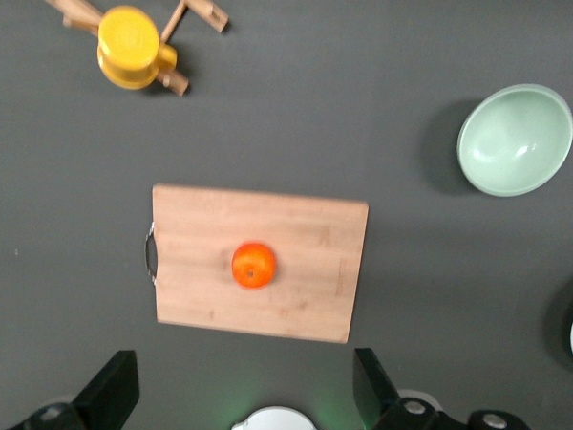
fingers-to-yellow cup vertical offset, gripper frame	up 24.6 cm
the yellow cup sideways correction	left 15.1 cm
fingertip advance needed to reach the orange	37.2 cm
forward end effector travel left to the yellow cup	28.7 cm
